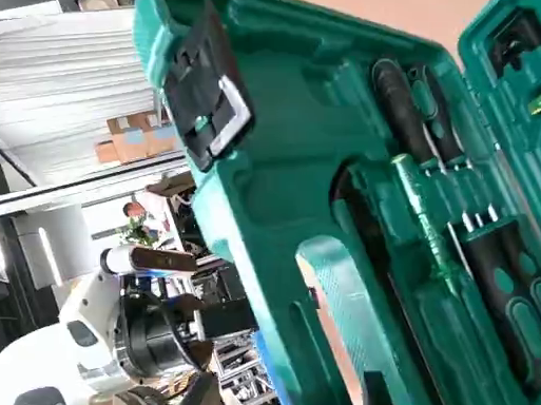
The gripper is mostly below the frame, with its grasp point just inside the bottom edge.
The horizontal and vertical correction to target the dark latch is 2.8 centimetres to the left and 10.8 centimetres up.
